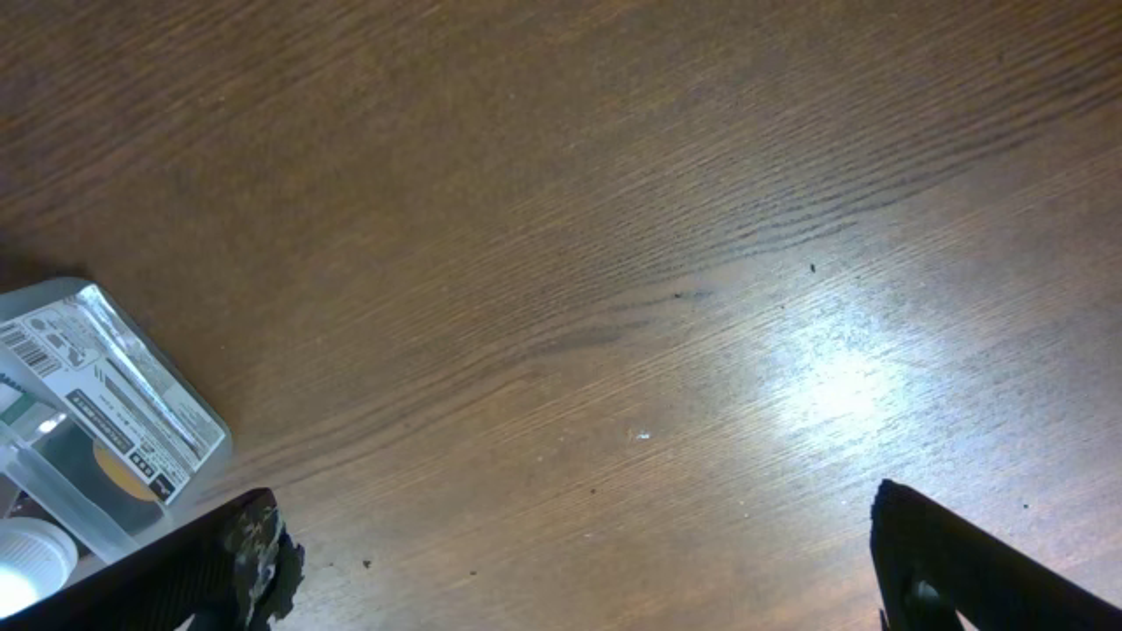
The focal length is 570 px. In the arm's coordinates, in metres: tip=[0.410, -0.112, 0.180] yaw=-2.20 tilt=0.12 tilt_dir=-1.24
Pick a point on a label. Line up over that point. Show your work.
Label: at (72, 340)
Where the gripper would land: (531, 258)
Gap right in the image ≈ -0.188 m
Gap up in the image ≈ -0.023 m
Image right, in the arm's axes = (cos(yaw), sin(yaw)) = (cos(-2.20), sin(-2.20)) = (-0.589, -0.808)
Image up, in the arm's axes = (-sin(yaw), cos(yaw)) = (0.808, -0.589)
Move = gap right × image right + gap up × image up = -0.188 × (-0.589, -0.808) + (-0.023) × (0.808, -0.589) = (0.092, 0.165) m
Target = tip + move = (0.410, -0.112) + (0.092, 0.165) = (0.502, 0.053) m
Distance to move = √(0.092² + 0.165²) = 0.189 m
Lined up before moving (within 0.02 m)? 0.189 ≥ 0.02, so no
